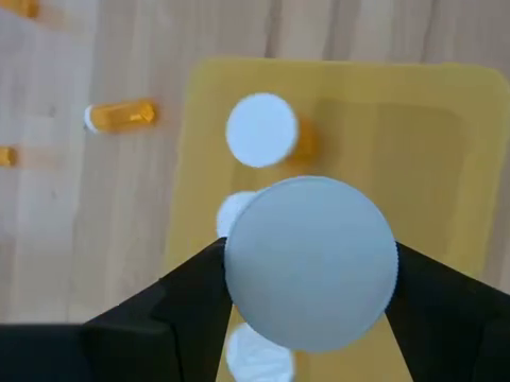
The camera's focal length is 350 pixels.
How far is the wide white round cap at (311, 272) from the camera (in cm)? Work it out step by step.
True size ≈ 4.5 cm
Edges: (311, 176), (311, 350)
Apparent size = 350 - 176 = 174 px
Distance = focal length * true size / apparent size = 350 * 4.5 / 174 = 9.1 cm
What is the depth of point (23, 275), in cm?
38.5
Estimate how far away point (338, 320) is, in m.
0.086
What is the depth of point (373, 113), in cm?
24.6
